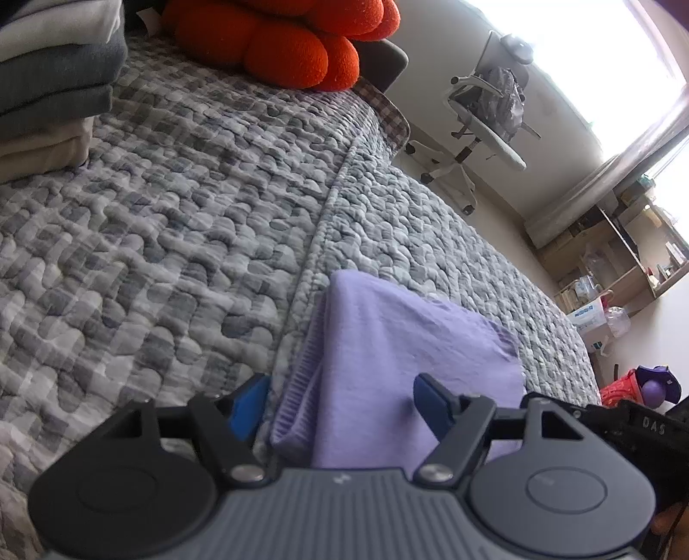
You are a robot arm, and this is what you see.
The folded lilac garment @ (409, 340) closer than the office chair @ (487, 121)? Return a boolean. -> True
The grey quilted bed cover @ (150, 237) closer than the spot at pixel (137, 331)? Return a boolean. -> False
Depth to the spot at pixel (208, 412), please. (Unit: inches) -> 3.3 inches
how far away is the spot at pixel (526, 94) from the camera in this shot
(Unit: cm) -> 164.0 centimeters
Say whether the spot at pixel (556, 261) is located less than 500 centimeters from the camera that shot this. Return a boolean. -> True
